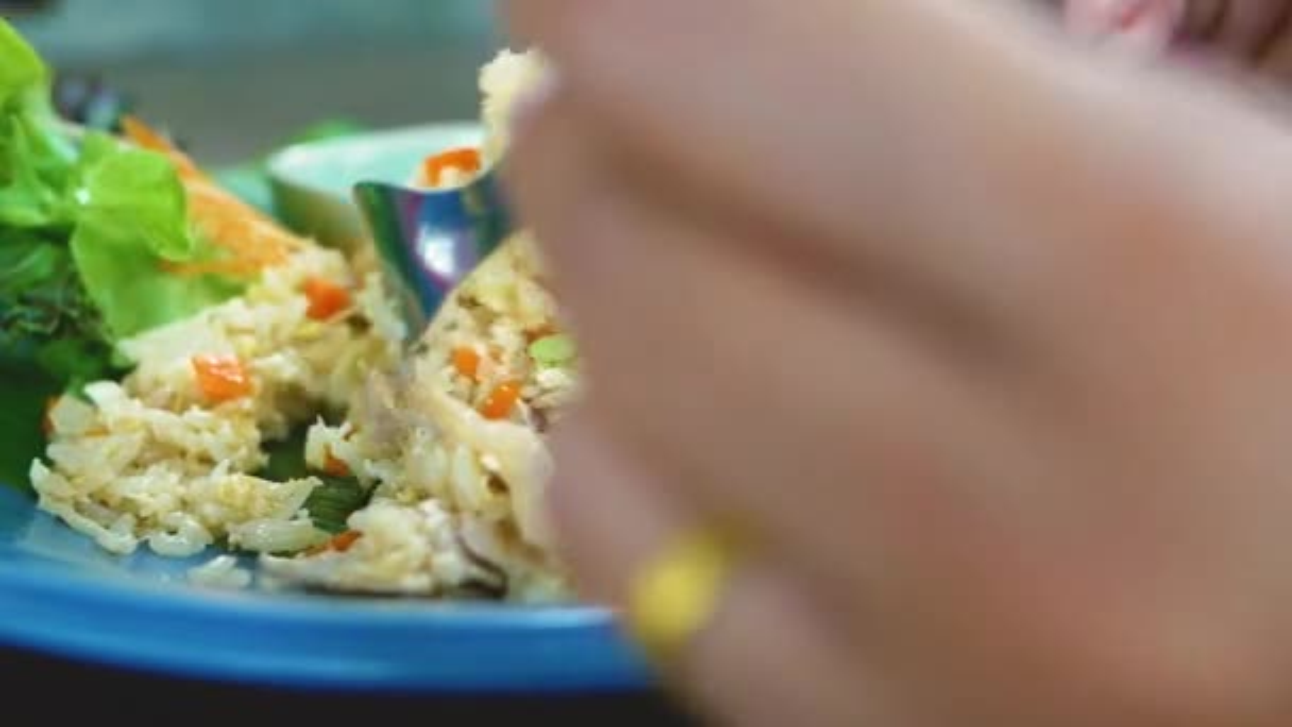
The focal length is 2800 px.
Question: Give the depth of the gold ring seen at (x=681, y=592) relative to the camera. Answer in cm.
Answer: 36.2cm

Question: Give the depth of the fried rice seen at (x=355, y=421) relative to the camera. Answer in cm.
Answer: 53.5cm

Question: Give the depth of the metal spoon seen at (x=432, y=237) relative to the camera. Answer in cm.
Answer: 55.7cm

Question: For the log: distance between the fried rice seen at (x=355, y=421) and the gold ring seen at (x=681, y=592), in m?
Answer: 0.184m

